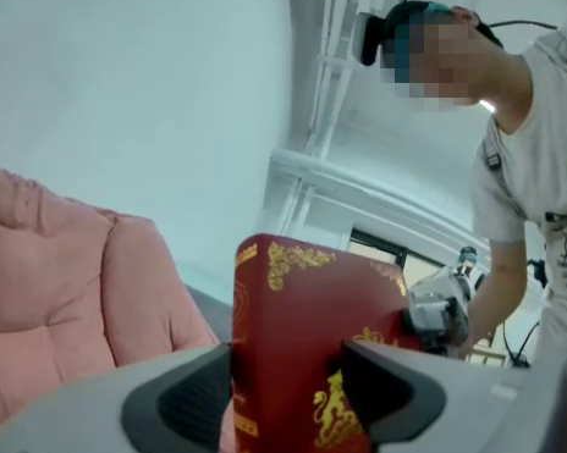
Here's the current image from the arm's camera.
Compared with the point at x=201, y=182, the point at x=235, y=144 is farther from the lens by 0.26 metres.
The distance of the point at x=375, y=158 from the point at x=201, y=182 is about 2.62 metres.
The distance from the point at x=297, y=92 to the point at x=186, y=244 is 2.30 metres.
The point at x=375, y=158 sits 2.64 metres from the camera.
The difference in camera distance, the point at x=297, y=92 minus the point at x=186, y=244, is 1.17 metres.
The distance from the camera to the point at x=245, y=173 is 1.59 metres.
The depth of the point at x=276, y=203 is 2.56 metres.
